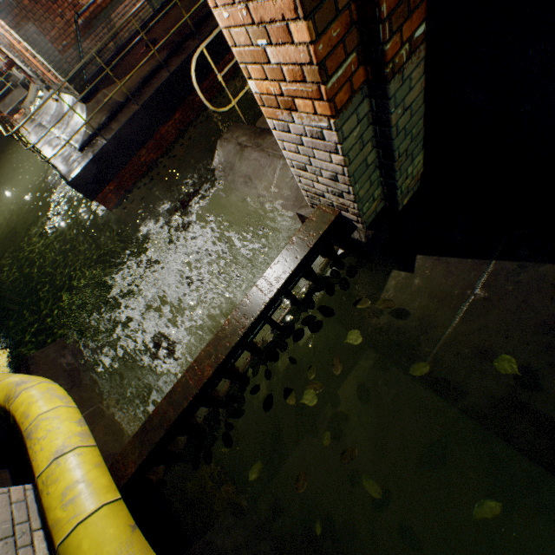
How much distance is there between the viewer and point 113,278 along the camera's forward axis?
13.6 metres

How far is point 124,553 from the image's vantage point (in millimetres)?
1715

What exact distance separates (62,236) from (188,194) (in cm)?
1395

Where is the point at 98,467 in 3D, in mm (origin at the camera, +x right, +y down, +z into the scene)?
(-1341, 1425, 2078)

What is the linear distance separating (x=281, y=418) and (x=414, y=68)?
2.82 metres

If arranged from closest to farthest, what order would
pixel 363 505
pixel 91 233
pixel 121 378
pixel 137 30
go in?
pixel 363 505 → pixel 121 378 → pixel 137 30 → pixel 91 233

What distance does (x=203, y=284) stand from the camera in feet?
12.7

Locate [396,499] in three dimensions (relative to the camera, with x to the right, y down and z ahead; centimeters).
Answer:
(87, 162, 202)

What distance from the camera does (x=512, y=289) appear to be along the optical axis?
204cm

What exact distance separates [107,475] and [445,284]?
9.94ft

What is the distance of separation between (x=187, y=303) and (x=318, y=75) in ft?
10.3

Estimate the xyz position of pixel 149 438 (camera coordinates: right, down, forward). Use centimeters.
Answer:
(-103, 130, 223)

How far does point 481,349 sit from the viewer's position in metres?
2.07

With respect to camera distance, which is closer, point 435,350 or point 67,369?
point 435,350

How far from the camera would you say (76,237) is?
57.2 feet

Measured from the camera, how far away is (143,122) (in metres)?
7.54

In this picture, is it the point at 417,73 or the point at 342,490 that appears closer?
the point at 417,73

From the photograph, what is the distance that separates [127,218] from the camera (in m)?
8.45

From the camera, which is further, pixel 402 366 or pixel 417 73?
pixel 402 366

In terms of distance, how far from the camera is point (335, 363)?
93.2 inches

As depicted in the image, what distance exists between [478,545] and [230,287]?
3051 mm

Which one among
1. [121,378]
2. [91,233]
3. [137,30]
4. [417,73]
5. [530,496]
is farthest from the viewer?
[91,233]

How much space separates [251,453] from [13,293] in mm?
21240
